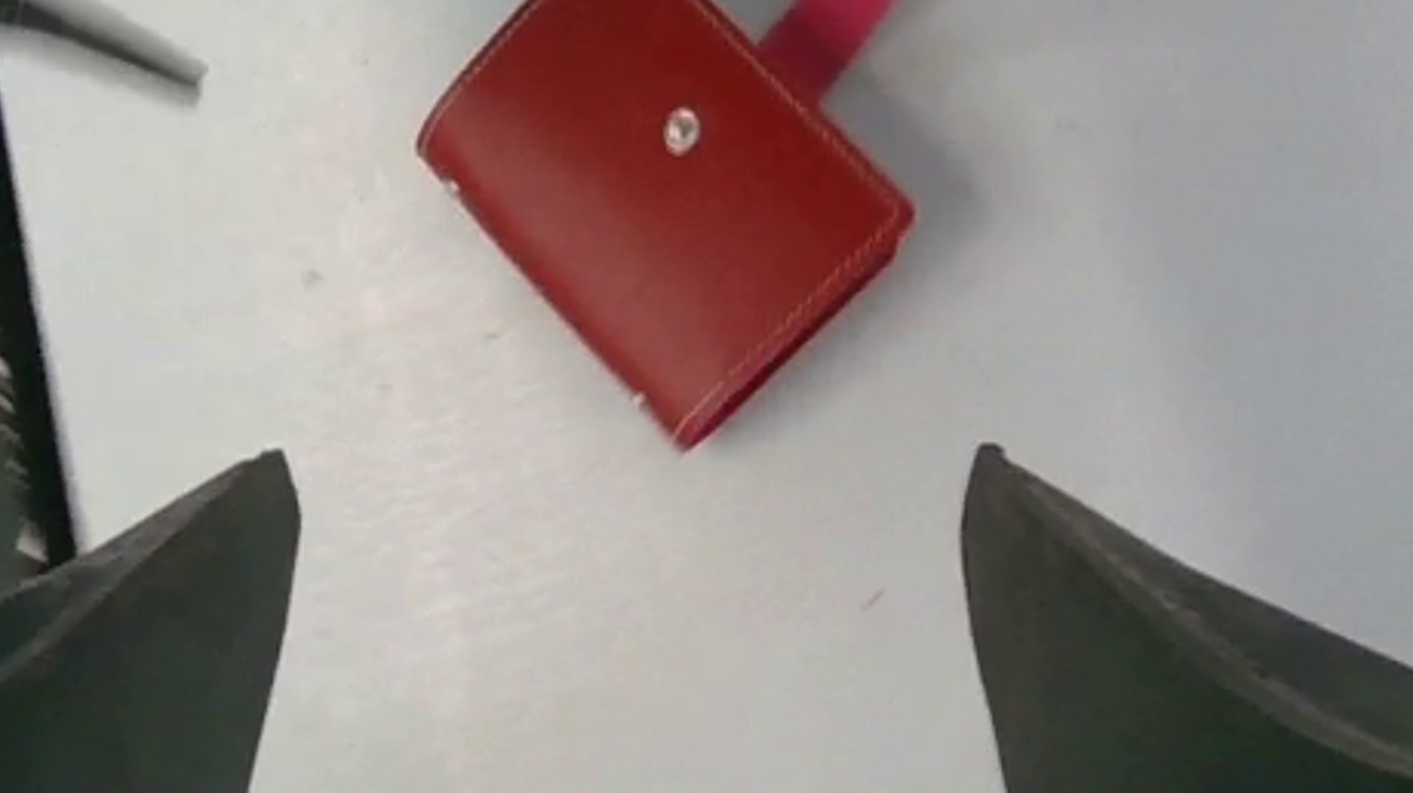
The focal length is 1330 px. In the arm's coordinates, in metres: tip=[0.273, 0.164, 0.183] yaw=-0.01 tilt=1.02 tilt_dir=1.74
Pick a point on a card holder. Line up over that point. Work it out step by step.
Card holder: pixel (695, 216)
Spot straight below the gripper: (827, 488)
Gap right in the picture ~ -0.027 m
Gap up in the picture ~ 0.062 m
Picture right, in the arm's axes = (cos(yaw), sin(yaw)) = (cos(-0.01), sin(-0.01)) = (1.000, -0.010)
Picture up, in the arm's axes = (-sin(yaw), cos(yaw)) = (0.010, 1.000)
Move = gap right * picture right + gap up * picture up = -0.027 * (1.000, -0.010) + 0.062 * (0.010, 1.000) = (-0.026, 0.062) m
New position = tip + move = (0.273, 0.164) + (-0.026, 0.062) = (0.247, 0.226) m
Length of the move = sqrt((-0.026)**2 + 0.062**2) = 0.067 m
Already lined up (within 0.02 m)? 0.067 >= 0.02, so no
